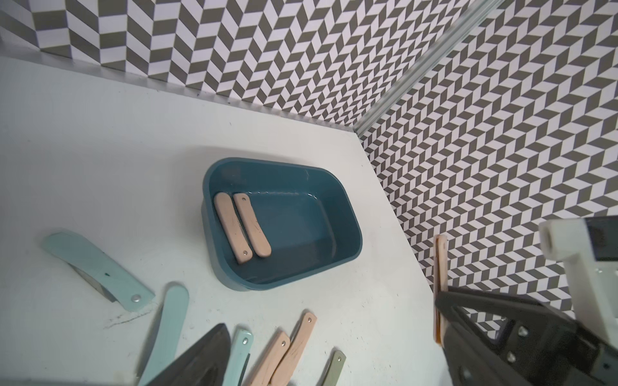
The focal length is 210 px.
The lateral correction needed for the blue storage box at pixel (x=303, y=211) is to the left.
The blue storage box at pixel (x=303, y=211) sits 42 cm from the camera.
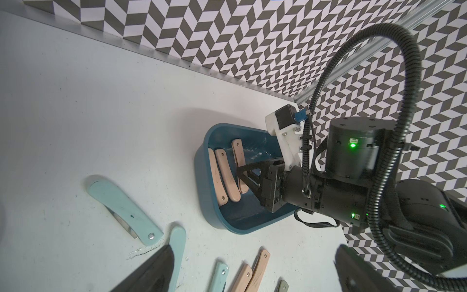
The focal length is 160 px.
The lateral correction needed for the blue storage box at pixel (x=240, y=217) is to the left.
The blue storage box at pixel (x=240, y=217) sits 32 cm from the camera.
